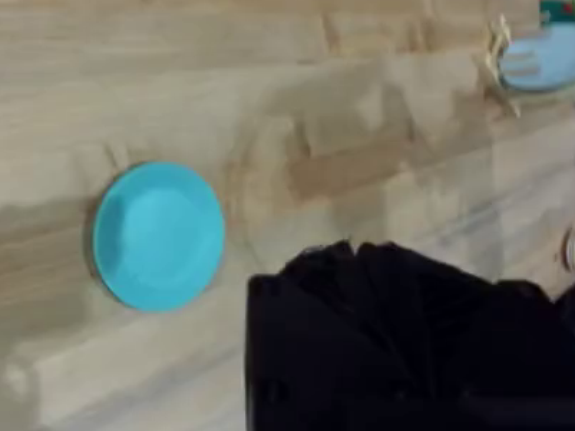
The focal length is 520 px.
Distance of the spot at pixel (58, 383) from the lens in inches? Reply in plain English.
I'd estimate 13.6 inches.
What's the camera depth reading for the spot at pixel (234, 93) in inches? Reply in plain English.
Maybe 17.6 inches.
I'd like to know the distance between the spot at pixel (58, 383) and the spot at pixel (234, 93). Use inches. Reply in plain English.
Around 10.5 inches.
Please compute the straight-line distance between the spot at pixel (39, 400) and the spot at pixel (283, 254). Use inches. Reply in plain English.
About 9.6 inches.
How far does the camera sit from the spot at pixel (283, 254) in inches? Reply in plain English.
It's 19.6 inches away.
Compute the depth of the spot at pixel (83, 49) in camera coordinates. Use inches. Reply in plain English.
13.8 inches or so.
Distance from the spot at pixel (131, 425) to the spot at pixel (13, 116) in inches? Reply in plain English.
Just about 9.5 inches.
